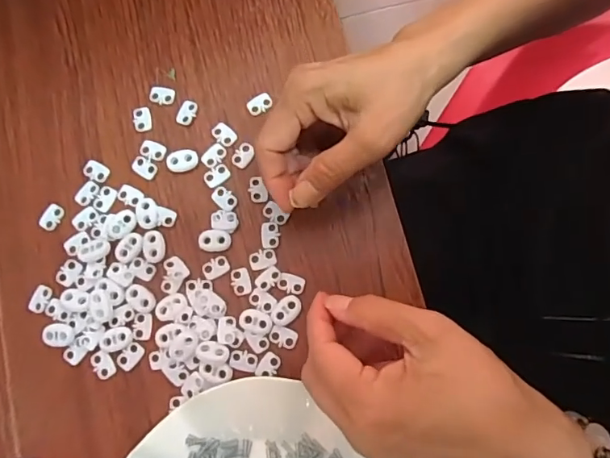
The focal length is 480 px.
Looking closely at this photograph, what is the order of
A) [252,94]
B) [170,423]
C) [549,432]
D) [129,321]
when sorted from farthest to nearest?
[252,94]
[129,321]
[170,423]
[549,432]

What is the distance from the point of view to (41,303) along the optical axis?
33.8 cm

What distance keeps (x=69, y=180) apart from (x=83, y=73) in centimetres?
8.9

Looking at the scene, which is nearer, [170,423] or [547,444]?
[547,444]

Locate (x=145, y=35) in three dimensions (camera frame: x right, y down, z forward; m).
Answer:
(-0.126, -0.153, 0.380)

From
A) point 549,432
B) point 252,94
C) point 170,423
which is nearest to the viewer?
point 549,432

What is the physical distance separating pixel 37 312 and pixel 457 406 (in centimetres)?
28.3

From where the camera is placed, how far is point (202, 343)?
32.4 centimetres

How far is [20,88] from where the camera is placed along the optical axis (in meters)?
0.376

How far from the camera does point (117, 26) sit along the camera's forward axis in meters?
0.382

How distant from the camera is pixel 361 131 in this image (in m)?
0.275

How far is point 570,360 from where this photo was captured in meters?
0.305

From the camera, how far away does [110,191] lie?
1.156ft

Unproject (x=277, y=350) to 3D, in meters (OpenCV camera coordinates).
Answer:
(-0.019, 0.082, 0.325)

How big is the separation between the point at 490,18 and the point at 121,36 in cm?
27.4

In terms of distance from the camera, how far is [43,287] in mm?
340

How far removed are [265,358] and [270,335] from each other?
1.6 cm

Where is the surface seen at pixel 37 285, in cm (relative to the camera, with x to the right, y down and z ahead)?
(-19.0, 4.0, 34.2)

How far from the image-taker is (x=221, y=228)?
1.120 feet

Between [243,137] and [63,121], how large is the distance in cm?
14.1

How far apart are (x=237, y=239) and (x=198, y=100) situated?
4.47 inches

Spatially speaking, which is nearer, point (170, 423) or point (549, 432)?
point (549, 432)

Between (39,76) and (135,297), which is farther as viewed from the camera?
(39,76)
